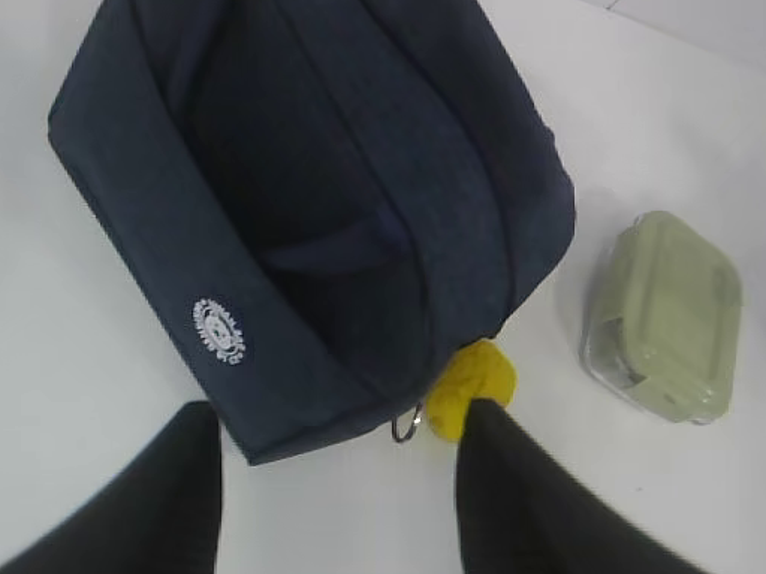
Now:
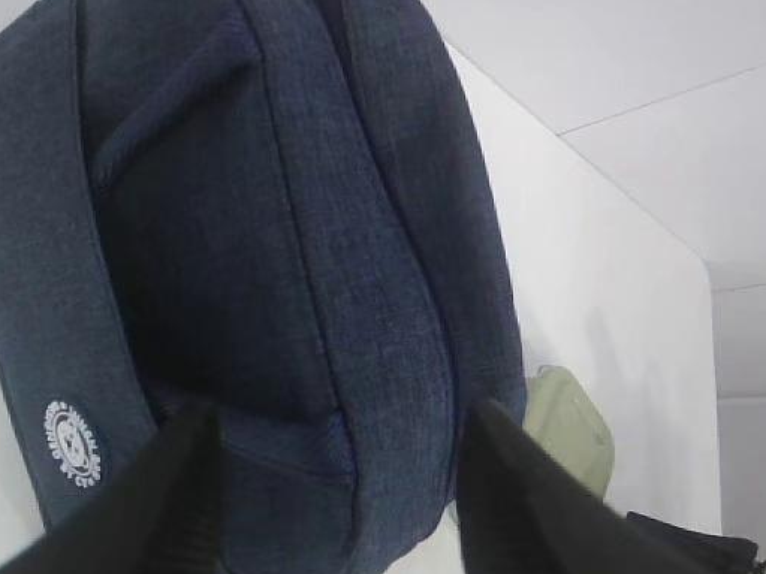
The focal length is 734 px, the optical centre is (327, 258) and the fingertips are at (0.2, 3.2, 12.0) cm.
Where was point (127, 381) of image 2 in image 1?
[241, 254]
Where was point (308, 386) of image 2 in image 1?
[358, 188]
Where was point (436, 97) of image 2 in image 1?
out of view
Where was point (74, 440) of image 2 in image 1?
[219, 327]
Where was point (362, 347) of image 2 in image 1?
[393, 149]
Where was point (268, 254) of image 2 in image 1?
[304, 104]
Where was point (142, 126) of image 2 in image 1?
[194, 54]
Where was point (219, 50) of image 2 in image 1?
out of view
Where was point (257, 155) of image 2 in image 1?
[274, 33]
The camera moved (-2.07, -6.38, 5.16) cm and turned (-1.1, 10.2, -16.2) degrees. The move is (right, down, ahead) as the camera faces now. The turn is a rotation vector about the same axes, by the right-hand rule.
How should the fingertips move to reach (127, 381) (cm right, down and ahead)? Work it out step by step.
In image 1: (241, 254)
Lens distortion: small
With the camera's turn undone = (241, 254) rotated by (1.1, -10.2, 16.2) degrees = (113, 196)
Parallax in y = 196 − 381 = -185 px
Pixels from centre = 196 − 258 = -62 px
Depth = (focal length × move down − pixels from centre × move ahead) ÷ parallax = (734 × (-6.38) − (-62) × 5.16) ÷ (-185) = (-4682.92 − (-319.92)) ÷ (-185) = -4363 ÷ (-185) = 23.6 cm
Right of the camera = (x − centre x) × depth ÷ focal length = (127 − 327) × 23.6 ÷ 734 = -6.4 cm
Down from the camera = (y − centre y) × depth ÷ focal length = (381 − 258) × 23.6 ÷ 734 = 4.0 cm
Offset = (right, down, depth) − fingertips = (-6.4, 4.0, 23.6) − (0.2, 3.2, 12.0) = (-6.6, 0.8, 11.6) cm
Between the fingers? no
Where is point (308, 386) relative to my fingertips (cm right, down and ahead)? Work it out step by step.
In image 1: (358, 188)
Lens distortion: small
With the camera's turn undone = (358, 188) rotated by (1.1, -10.2, 16.2) degrees = (249, 166)
Parallax in y = 166 − 386 = -220 px
Pixels from centre = 166 − 258 = -92 px
Depth = (focal length × move down − pixels from centre × move ahead) ÷ parallax = (734 × (-6.38) − (-92) × 5.16) ÷ (-220) = (-4682.92 − (-474.72)) ÷ (-220) = -4208.2 ÷ (-220) = 19.1 cm
Right of the camera = (x − centre x) × depth ÷ focal length = (308 − 327) × 19.1 ÷ 734 = -0.5 cm
Down from the camera = (y − centre y) × depth ÷ focal length = (386 − 258) × 19.1 ÷ 734 = 3.3 cm
Offset = (right, down, depth) − fingertips = (-0.5, 3.3, 19.1) − (0.2, 3.2, 12.0) = (-0.7, 0.1, 7.1) cm
Between the fingers? no
